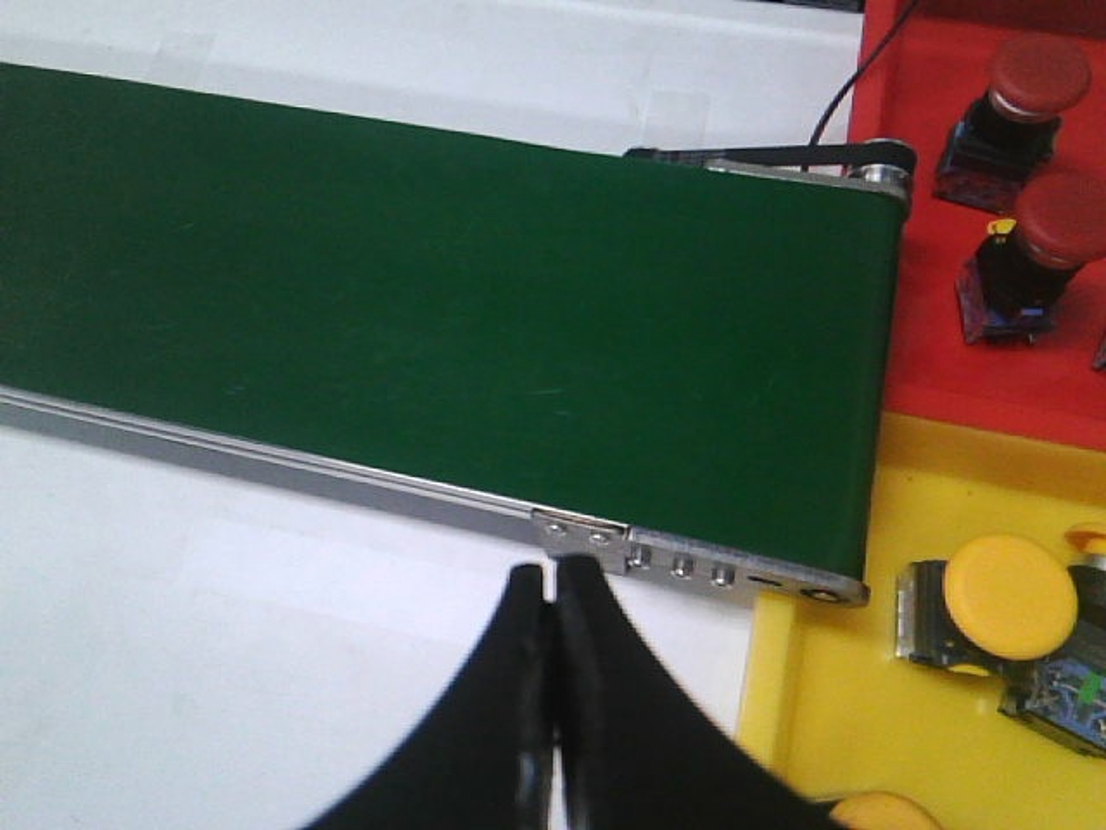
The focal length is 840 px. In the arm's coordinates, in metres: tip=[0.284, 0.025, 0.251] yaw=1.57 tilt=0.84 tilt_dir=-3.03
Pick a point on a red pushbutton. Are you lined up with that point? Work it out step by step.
Red pushbutton: at (1061, 206)
Where the gripper would land, going straight down: (635, 737)
Offset right in the picture ≈ 0.165 m
Offset up in the picture ≈ 0.167 m
Picture right, in the arm's axes = (cos(yaw), sin(yaw)) = (cos(1.57), sin(1.57)) = (0.001, 1.000)
Picture up, in the arm's axes = (-sin(yaw), cos(yaw)) = (-1.000, 0.001)
Move = offset right * picture right + offset up * picture up = 0.165 * (0.001, 1.000) + 0.167 * (-1.000, 0.001) = (-0.167, 0.165) m
Target = tip + move = (0.284, 0.025) + (-0.167, 0.165) = (0.117, 0.190) m
Length of the move = sqrt((-0.167)^2 + 0.165^2) = 0.235 m
Lined up (within 0.02 m)? 0.235 >= 0.02, so no
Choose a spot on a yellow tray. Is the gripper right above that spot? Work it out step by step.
Yellow tray: at (842, 716)
Where the gripper would land, going straight down: (635, 737)
Offset right in the picture ≈ 0.075 m
Offset up in the picture ≈ 0.010 m
Picture right, in the arm's axes = (cos(yaw), sin(yaw)) = (cos(1.57), sin(1.57)) = (0.001, 1.000)
Picture up, in the arm's axes = (-sin(yaw), cos(yaw)) = (-1.000, 0.001)
Move = offset right * picture right + offset up * picture up = 0.075 * (0.001, 1.000) + 0.010 * (-1.000, 0.001) = (-0.010, 0.075) m
Target = tip + move = (0.284, 0.025) + (-0.010, 0.075) = (0.274, 0.100) m
Length of the move = sqrt((-0.010)^2 + 0.075^2) = 0.076 m
Lined up (within 0.02 m)? 0.076 >= 0.02, so no
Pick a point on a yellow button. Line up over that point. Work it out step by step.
Yellow button: at (1011, 600)
Where the gripper would land, going straight down: (635, 737)
Offset right in the picture ≈ 0.117 m
Offset up in the picture ≈ 0.033 m
Picture right, in the arm's axes = (cos(yaw), sin(yaw)) = (cos(1.57), sin(1.57)) = (0.001, 1.000)
Picture up, in the arm's axes = (-sin(yaw), cos(yaw)) = (-1.000, 0.001)
Move = offset right * picture right + offset up * picture up = 0.117 * (0.001, 1.000) + 0.033 * (-1.000, 0.001) = (-0.033, 0.117) m
Target = tip + move = (0.284, 0.025) + (-0.033, 0.117) = (0.251, 0.142) m
Length of the move = sqrt((-0.033)^2 + 0.117^2) = 0.122 m
Lined up to begin with (within 0.02 m)? 0.122 >= 0.02, so no
